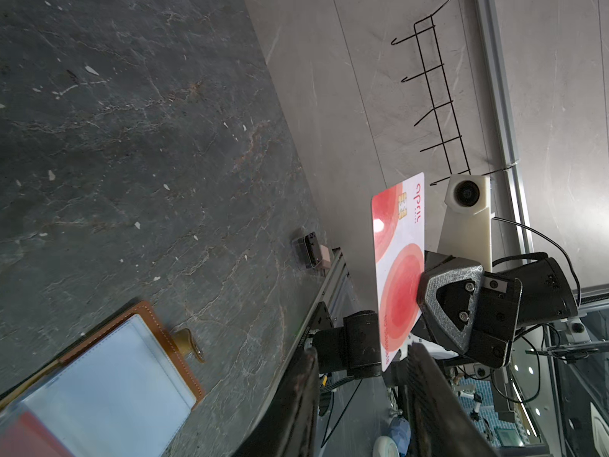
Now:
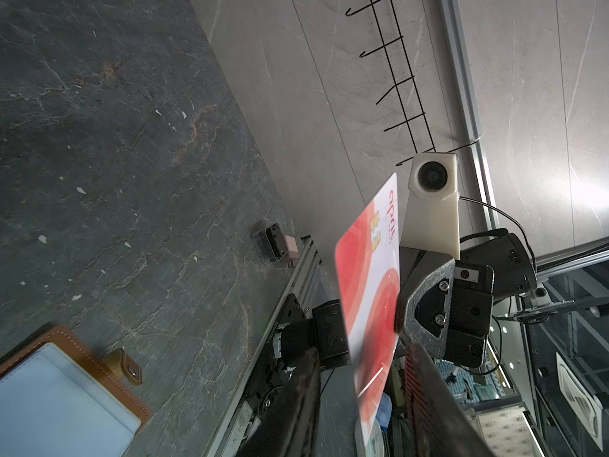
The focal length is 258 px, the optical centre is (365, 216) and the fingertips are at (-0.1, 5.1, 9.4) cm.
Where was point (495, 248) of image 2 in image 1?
[531, 272]
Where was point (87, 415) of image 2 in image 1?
[156, 385]
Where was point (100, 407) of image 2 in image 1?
[167, 379]
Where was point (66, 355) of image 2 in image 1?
[147, 327]
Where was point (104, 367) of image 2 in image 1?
[173, 343]
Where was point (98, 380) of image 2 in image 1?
[168, 354]
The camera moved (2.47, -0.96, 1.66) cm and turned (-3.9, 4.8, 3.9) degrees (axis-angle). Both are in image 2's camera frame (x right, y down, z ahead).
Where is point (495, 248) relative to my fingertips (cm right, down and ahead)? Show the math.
Same point in image 1: (531, 272)
Lens distortion: small
Corrected for the turn = (531, 272) rotated by (3.9, -4.8, -3.9) degrees = (503, 242)
Parallax in x = 503 - 495 = 8 px, too small to triangulate
Estimated depth ≈ 25.5 cm
Right of the camera ≈ 12.9 cm
Down from the camera ≈ 3.0 cm
From the fingertips = (right, down, depth) - fingertips = (12.9, 3.0, 25.5) - (-0.1, 5.1, 9.4) = (13.0, -2.1, 16.1) cm
Would closing now pinch that exact spot? no
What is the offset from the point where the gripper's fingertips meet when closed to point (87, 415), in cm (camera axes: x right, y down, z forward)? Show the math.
Same point in image 1: (156, 385)
Lens distortion: small
Corrected for the turn = (156, 385) rotated by (3.9, -4.8, -3.9) degrees = (140, 387)
Parallax in x = 140 - 87 = 53 px
Pixels from centre = 140 - 365 = -225 px
Depth = (focal length · move right - pixels from centre · move ahead) / parallax = (258 · 2.47 - (-225) · 1.66) / 53 = (637.26 - (-373.5)) / 53 = 1010.76 / 53 = 19.1 cm
Right of the camera ≈ -20.6 cm
Down from the camera ≈ 13.8 cm
From the fingertips = (right, down, depth) - fingertips = (-20.6, 13.8, 19.1) - (-0.1, 5.1, 9.4) = (-20.5, 8.7, 9.7) cm
Would closing now pinch that exact spot? no
